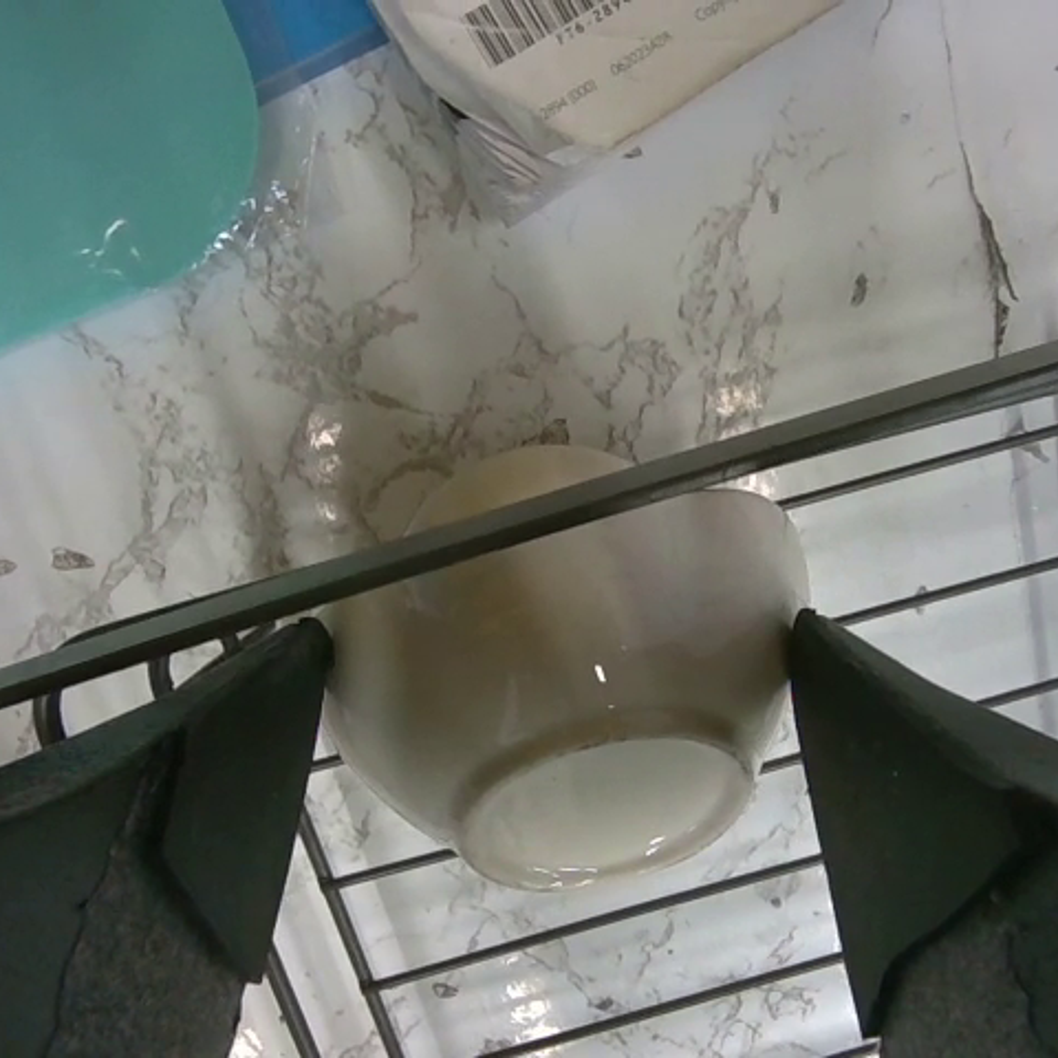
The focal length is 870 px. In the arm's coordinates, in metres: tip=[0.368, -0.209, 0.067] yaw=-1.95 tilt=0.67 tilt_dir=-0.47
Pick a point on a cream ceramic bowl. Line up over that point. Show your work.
Cream ceramic bowl: pixel (587, 761)
Where the gripper would land: (556, 640)
Error right in the image ≈ 0.003 m
Error up in the image ≈ -0.011 m
Image right, in the arm's axes = (cos(yaw), sin(yaw)) = (cos(-1.95), sin(-1.95)) = (-0.370, -0.929)
Image up, in the arm's axes = (-sin(yaw), cos(yaw)) = (0.929, -0.370)
Move = error right × image right + error up × image up = 0.003 × (-0.370, -0.929) + (-0.011) × (0.929, -0.370) = (-0.011, 0.001) m
Goal = tip + move = (0.368, -0.209) + (-0.011, 0.001) = (0.357, -0.208) m
Distance to move = √((-0.011)² + 0.001²) = 0.011 m
Lined up to begin with (within 0.02 m)? 0.011 < 0.02, so yes
